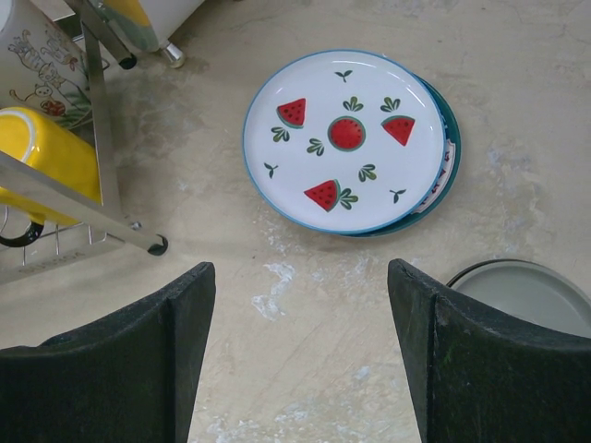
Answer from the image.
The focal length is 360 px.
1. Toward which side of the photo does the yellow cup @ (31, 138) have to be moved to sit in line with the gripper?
right
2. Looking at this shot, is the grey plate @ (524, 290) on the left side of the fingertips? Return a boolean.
False
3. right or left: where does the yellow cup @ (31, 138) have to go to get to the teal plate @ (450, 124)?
right
